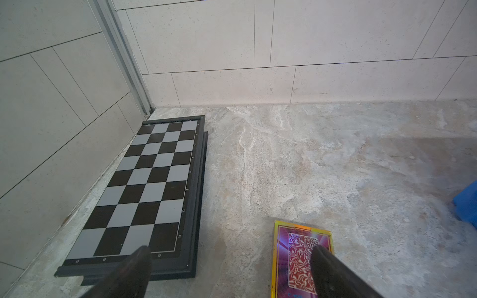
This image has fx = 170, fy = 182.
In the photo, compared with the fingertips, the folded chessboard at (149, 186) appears higher.
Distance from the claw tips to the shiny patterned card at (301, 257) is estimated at 10.4 centimeters.
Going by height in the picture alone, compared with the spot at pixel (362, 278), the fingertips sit higher.
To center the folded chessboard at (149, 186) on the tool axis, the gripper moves 10.9 centimeters left and 4.6 centimeters down.
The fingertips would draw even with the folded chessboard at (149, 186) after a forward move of 11.2 centimeters.
